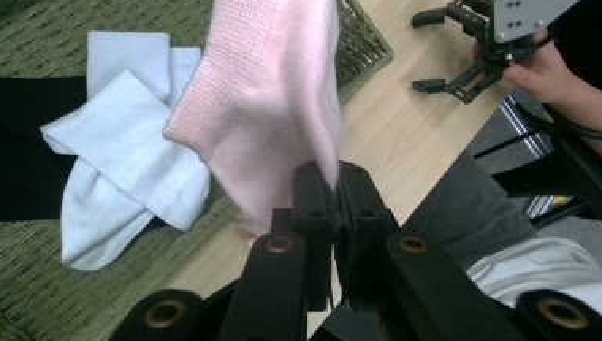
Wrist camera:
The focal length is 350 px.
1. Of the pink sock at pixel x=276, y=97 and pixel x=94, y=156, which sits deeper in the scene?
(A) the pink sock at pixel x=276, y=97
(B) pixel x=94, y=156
B
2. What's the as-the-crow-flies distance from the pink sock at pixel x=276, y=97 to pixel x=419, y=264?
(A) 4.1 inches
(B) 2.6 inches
B
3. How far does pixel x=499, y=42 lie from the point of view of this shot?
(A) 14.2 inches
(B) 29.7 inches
A
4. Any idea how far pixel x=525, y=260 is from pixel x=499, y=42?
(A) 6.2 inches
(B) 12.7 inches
B
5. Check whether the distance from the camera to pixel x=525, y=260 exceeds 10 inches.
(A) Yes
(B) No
A
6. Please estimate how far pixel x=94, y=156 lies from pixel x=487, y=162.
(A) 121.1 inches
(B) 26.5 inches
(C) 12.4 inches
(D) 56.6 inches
D
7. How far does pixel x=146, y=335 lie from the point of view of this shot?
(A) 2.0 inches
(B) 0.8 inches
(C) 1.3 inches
A
